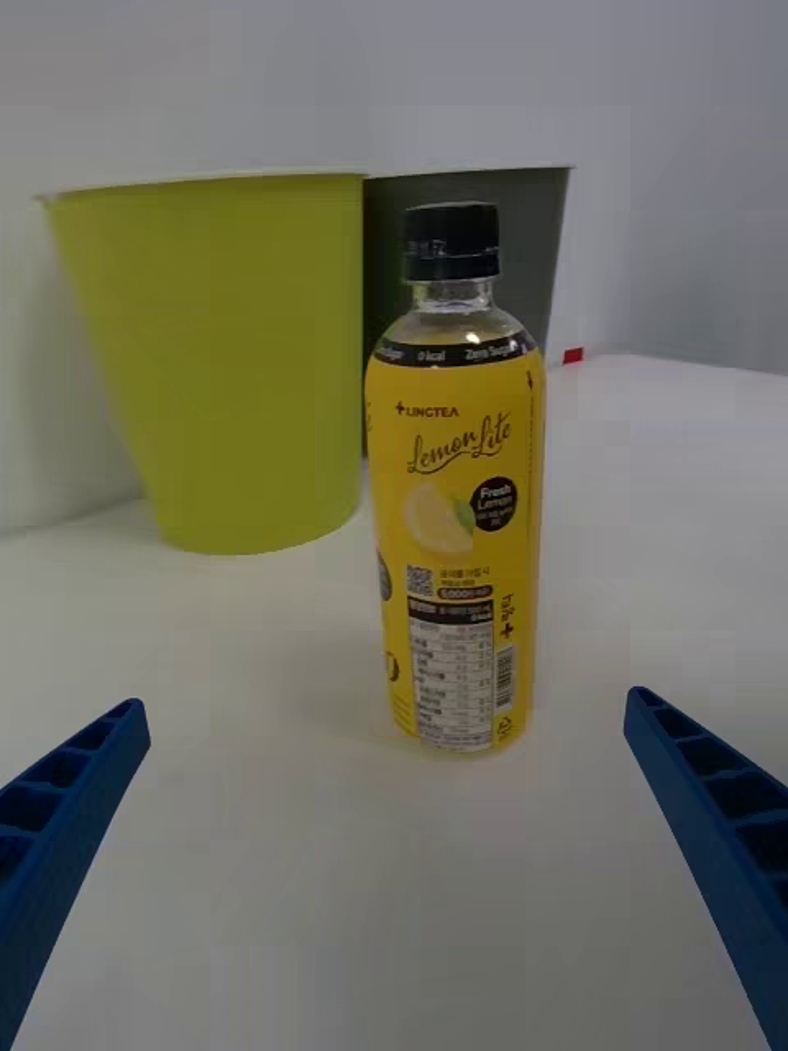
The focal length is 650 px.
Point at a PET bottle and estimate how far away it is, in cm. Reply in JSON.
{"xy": [457, 493], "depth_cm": 21.3}
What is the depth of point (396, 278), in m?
0.473
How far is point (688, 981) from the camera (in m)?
0.185
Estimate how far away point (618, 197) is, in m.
0.808
